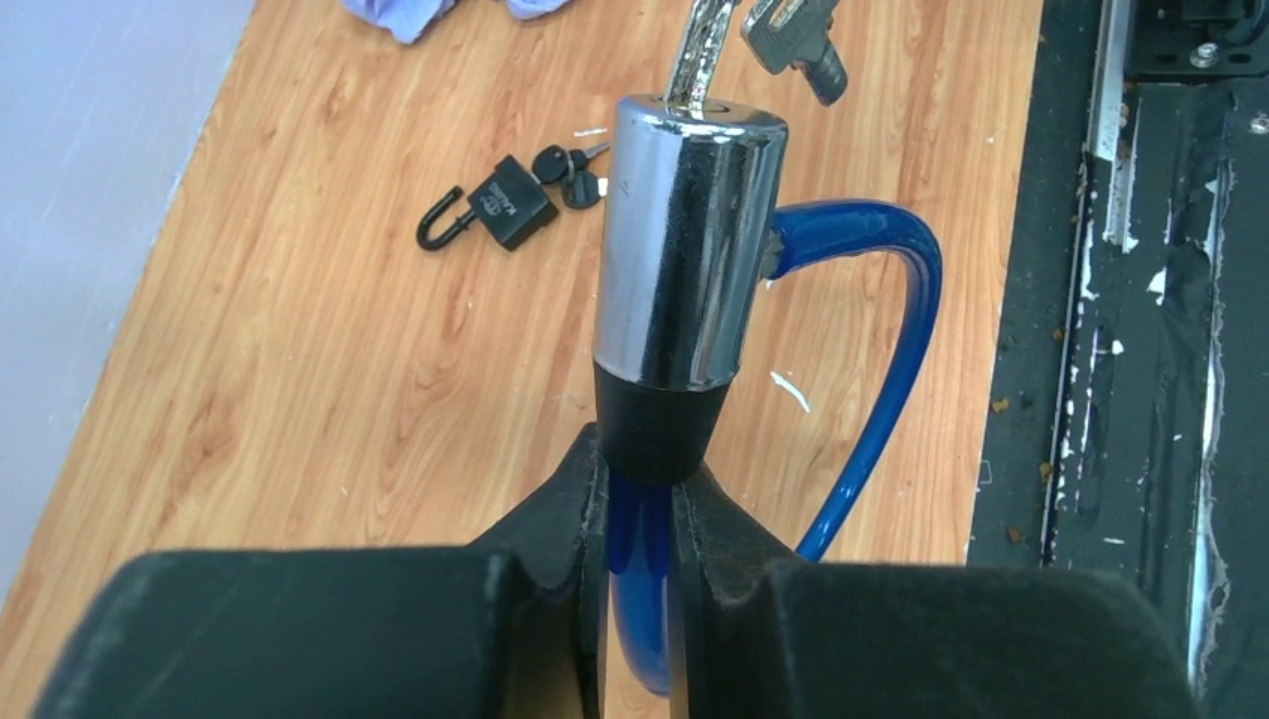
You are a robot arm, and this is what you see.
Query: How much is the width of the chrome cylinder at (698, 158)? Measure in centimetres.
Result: Looks like 2.3 centimetres.
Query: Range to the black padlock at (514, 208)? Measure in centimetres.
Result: Looks like 46.1 centimetres.
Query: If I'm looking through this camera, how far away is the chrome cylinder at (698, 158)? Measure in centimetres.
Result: It's 8.1 centimetres away.
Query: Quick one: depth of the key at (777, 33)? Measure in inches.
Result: Close to 3.8 inches.
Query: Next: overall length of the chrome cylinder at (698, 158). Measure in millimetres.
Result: around 40 millimetres
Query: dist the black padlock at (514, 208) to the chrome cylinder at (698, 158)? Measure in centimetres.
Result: Roughly 40.2 centimetres.
